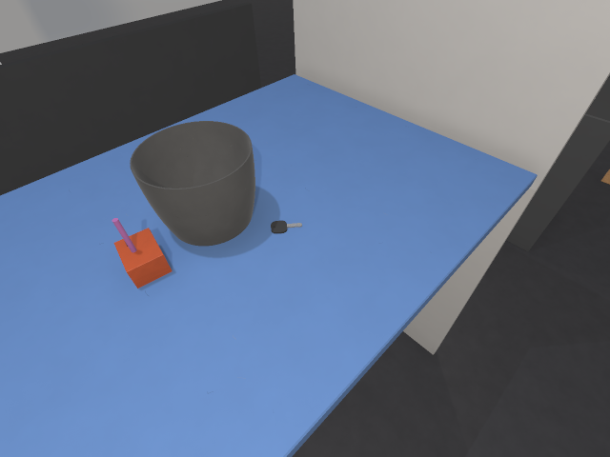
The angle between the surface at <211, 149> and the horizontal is 85 deg.
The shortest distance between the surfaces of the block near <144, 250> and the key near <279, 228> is 16.0 cm.
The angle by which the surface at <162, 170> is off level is 84 deg.
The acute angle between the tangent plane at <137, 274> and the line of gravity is 0 deg.
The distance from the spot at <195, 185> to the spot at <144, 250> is 17.3 cm.
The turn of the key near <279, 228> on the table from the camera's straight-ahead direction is 85 deg.
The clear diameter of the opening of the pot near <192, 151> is 16.5 cm.
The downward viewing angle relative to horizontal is 47 deg.
